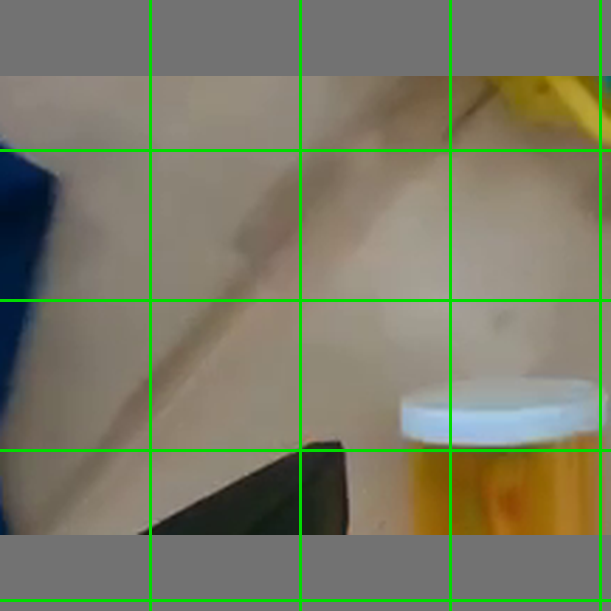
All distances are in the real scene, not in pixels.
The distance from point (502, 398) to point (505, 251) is 44mm.
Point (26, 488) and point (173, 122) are 85mm apart.
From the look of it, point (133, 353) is 215mm from the camera.
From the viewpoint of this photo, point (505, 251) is 219mm away.
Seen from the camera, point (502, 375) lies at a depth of 219mm.
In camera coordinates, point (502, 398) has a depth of 191mm.
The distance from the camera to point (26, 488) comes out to 214mm.
